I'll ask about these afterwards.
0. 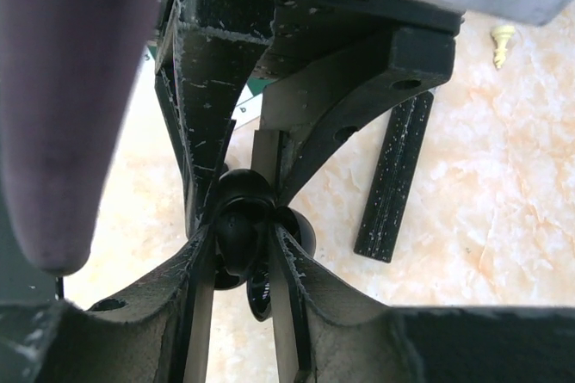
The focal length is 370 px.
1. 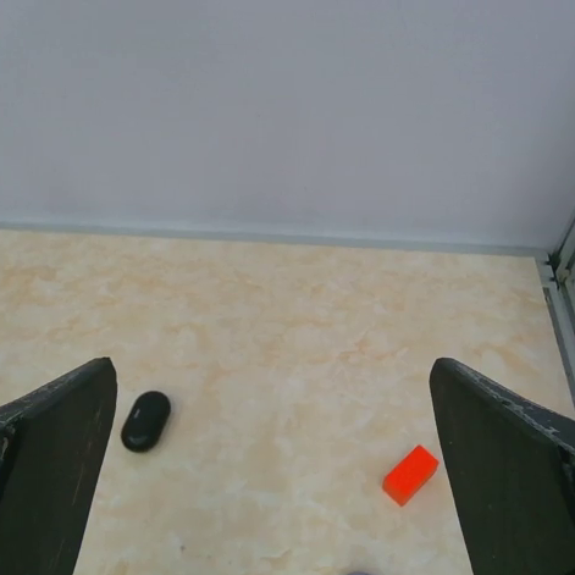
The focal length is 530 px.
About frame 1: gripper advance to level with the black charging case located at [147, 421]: 16.6 centimetres
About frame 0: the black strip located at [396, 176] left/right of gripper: right
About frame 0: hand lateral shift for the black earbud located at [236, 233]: left: 0.2 centimetres
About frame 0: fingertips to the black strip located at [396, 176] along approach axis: 16.8 centimetres
